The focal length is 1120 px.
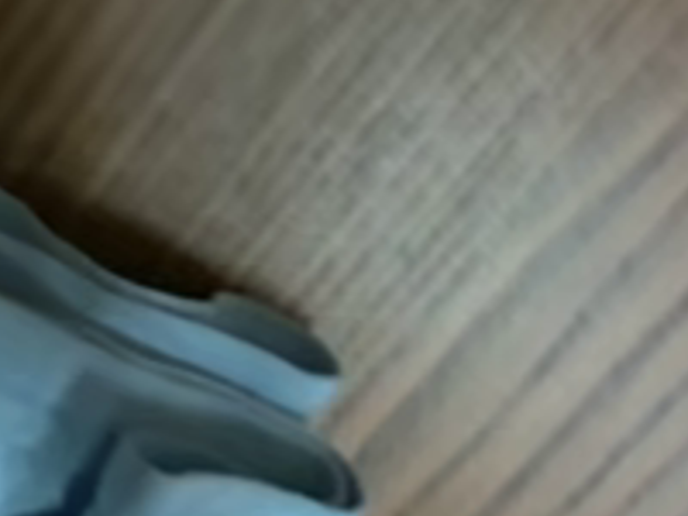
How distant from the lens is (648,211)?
158 mm

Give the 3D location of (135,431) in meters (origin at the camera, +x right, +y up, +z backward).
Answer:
(-0.024, -0.020, -0.125)

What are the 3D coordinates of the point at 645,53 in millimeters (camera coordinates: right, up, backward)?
(35, 25, -147)

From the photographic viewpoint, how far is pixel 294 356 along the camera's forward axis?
14.6 cm

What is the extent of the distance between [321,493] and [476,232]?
0.040 meters

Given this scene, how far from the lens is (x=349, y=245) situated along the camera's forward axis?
0.148m

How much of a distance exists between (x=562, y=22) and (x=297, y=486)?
63 millimetres

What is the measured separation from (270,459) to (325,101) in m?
0.043

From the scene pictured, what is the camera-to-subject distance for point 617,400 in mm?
173

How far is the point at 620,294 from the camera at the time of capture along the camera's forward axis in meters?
0.164

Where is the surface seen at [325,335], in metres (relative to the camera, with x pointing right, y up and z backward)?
(-0.003, -0.010, -0.153)

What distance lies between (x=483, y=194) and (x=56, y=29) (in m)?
0.059

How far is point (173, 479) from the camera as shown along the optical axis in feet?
0.399

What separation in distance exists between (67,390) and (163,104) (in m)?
0.035

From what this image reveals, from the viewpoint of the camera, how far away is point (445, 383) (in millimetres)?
163

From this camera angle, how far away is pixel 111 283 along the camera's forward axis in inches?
5.13

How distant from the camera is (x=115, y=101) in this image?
129mm
